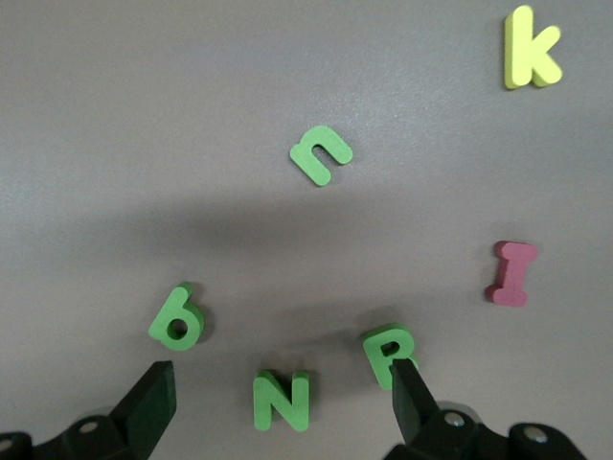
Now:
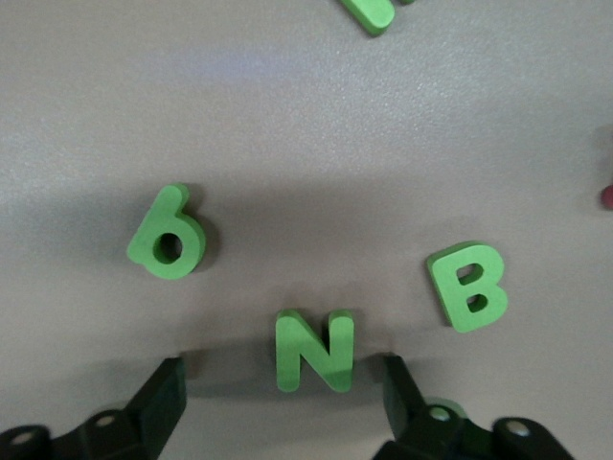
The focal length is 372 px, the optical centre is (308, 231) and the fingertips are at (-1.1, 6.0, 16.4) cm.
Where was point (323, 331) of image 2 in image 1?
[287, 386]
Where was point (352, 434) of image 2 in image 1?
out of view
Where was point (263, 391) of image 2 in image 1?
[244, 430]
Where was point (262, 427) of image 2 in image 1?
[245, 454]
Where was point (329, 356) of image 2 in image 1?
[291, 405]
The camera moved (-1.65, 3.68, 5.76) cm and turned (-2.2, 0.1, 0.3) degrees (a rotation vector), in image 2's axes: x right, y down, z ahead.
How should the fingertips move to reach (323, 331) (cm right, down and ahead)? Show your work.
In image 1: (287, 386)
Lens distortion: small
Without the rotation = (287, 386) rotated by (2.2, -0.1, -0.3) degrees = (287, 370)
Disparity in y = 370 - 331 = 39 px
Pixels from centre = 370 - 231 = 139 px
Depth = (focal length × move down - pixels from centre × move ahead) / disparity = (372 × 3.68 - 139 × 5.76) / 39 = (1368.96 - 800.64) / 39 = 568.32 / 39 = 14.6 cm
Right of the camera = (x - centre x) × depth / focal length = (323 - 308) × 14.6 / 372 = 0.6 cm
Down from the camera = (y - centre y) × depth / focal length = (331 - 231) × 14.6 / 372 = 3.9 cm
From the fingertips = (right, down, depth) - fingertips = (0.6, 3.9, 14.6) - (-1.1, 6.0, 16.4) = (1.7, -2.1, -1.8) cm
Between the fingers? no
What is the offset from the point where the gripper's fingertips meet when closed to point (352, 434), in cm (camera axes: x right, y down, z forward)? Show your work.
In image 1: out of view, so can't triangulate
Estimated depth ≈ 15.4 cm
Right of the camera = (x - centre x) × depth / focal length = (352 - 308) × 15.4 / 372 = 1.8 cm
Down from the camera = (y - centre y) × depth / focal length = (434 - 231) × 15.4 / 372 = 8.4 cm
From the fingertips = (right, down, depth) - fingertips = (1.8, 8.4, 15.4) - (-1.1, 6.0, 16.4) = (2.9, 2.4, -1.0) cm
Between the fingers? no
